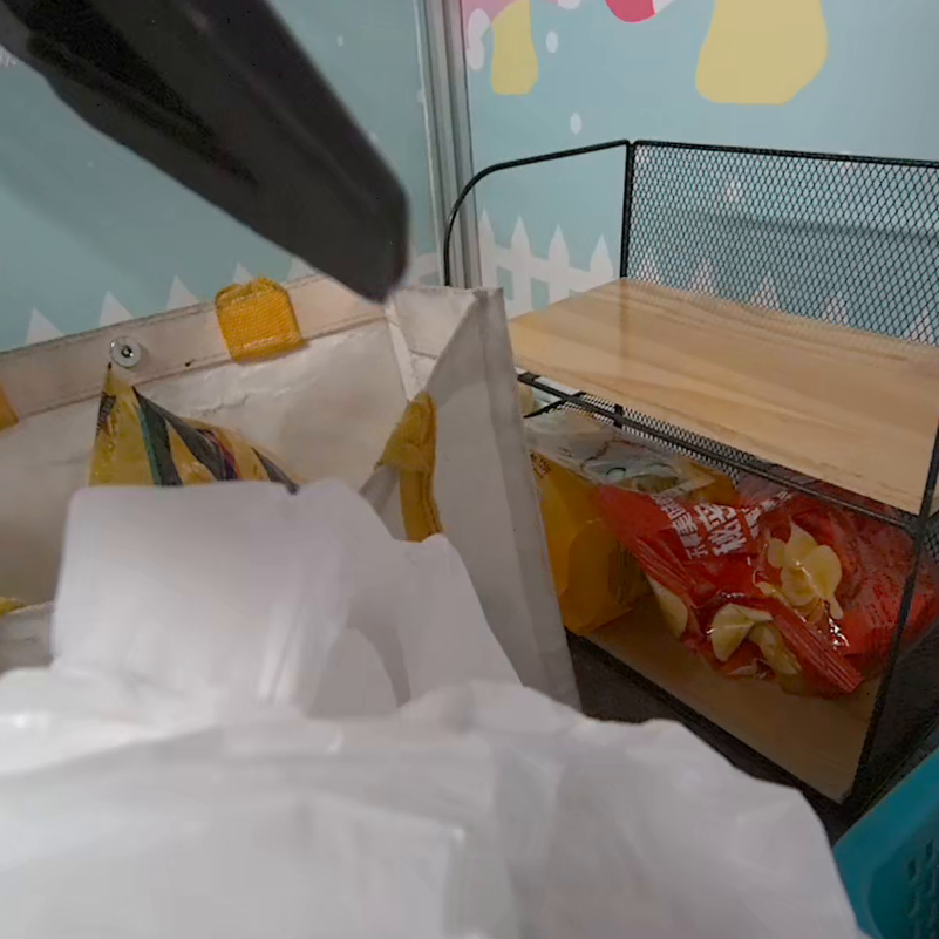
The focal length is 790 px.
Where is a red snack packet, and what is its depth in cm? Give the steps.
Position in the image: (774, 573)
Edge pixels: (626, 547), (896, 618)
Apparent size = sqrt((896 - 626)**2 + (618 - 547)**2) = 279 px
True size ~ 14.7 cm
Distance = focal length * true size / apparent size = 790 * 14.7 / 279 = 41.6 cm
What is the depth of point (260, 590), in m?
0.079
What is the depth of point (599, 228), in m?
0.709
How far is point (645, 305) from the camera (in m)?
0.510
